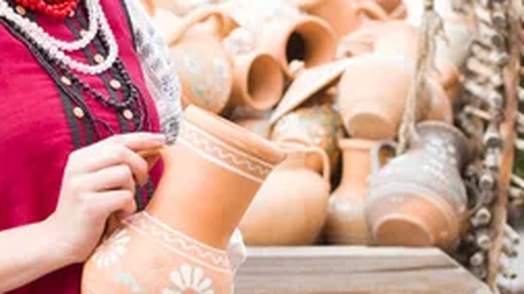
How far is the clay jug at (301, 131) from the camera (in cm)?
306.6
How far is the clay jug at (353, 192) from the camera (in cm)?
286.3
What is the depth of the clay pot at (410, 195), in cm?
263.9
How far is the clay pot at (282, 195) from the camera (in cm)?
271.7
